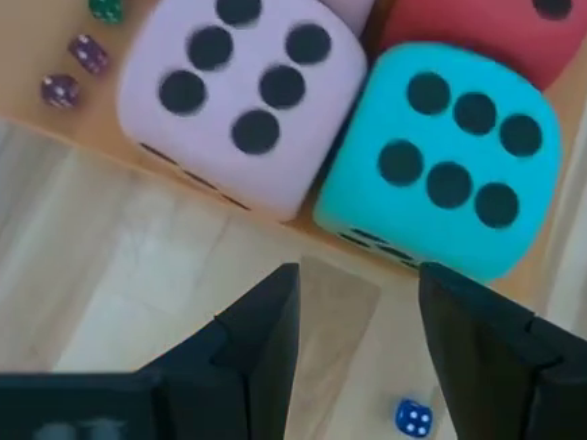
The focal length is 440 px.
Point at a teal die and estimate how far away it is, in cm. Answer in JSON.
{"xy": [437, 192], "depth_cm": 15.6}
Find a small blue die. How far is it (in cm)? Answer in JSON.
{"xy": [413, 415], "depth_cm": 20.9}
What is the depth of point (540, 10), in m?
0.170
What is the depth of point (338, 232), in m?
0.185
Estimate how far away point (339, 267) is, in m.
0.229
